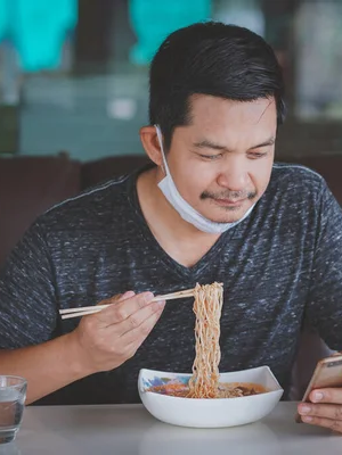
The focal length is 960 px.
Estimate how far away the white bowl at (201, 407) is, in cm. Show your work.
Edge pixels: (139, 395), (283, 392)
Physical size ≈ 24.0 cm
Size in pixels = √((283 − 139)² + (395 − 392)²) = 144 px
Distance = focal length × physical size ÷ size in pixels = 960 × 24.0 ÷ 144 = 160.0 cm
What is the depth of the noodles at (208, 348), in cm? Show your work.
Edge pixels: (210, 283), (209, 399)
Physical size ≈ 21.4 cm
Size in pixels = √((210 − 209)² + (399 − 283)²) = 116 px
Distance = focal length × physical size ÷ size in pixels = 960 × 21.4 ÷ 116 = 177.1 cm
